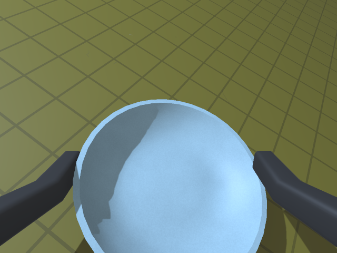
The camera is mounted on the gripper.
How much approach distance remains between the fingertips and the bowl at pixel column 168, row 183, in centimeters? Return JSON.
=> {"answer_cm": 0.7}
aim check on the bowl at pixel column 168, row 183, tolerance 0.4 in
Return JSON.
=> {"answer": false}
